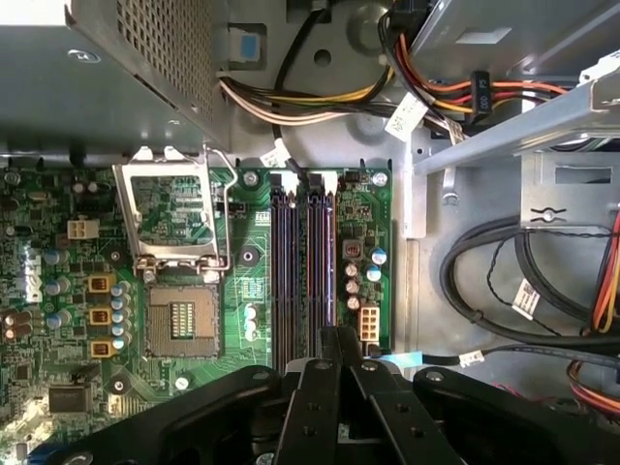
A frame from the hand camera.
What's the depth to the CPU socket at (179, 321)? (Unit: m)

It's 0.216 m away.

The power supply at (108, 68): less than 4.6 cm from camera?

No

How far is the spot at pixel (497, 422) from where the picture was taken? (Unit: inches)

Close to 3.6 in.

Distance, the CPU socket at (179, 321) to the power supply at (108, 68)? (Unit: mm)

I get 155 mm.

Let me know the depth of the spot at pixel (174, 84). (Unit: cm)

12.7 cm from the camera.

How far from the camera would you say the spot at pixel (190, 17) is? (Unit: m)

I'd say 0.146 m.

